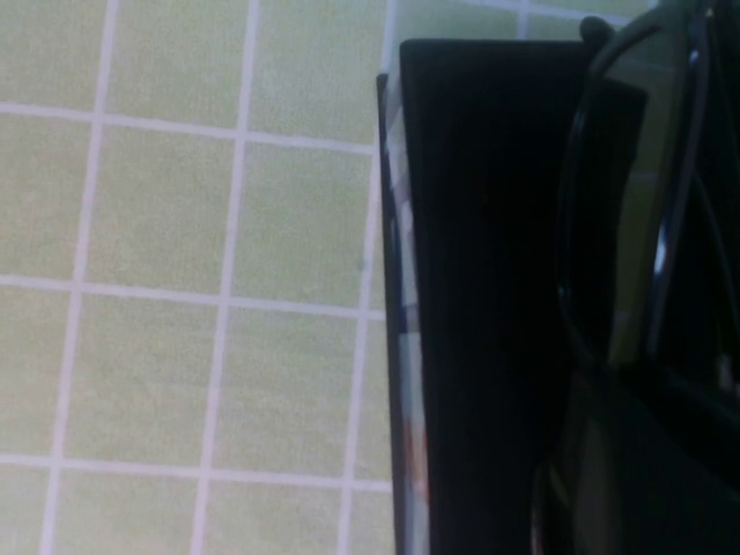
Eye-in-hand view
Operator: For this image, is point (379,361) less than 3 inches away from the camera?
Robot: No
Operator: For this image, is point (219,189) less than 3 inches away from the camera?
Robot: No
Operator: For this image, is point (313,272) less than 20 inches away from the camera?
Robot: Yes
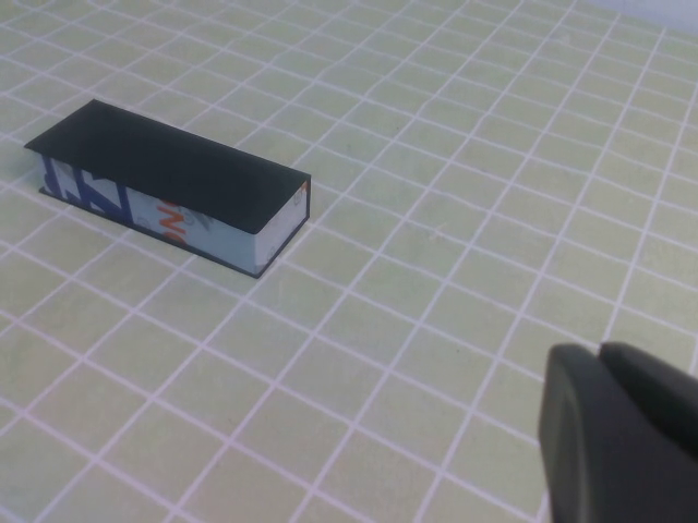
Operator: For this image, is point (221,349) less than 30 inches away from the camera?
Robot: Yes
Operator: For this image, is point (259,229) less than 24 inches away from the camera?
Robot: Yes
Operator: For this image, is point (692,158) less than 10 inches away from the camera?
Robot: No
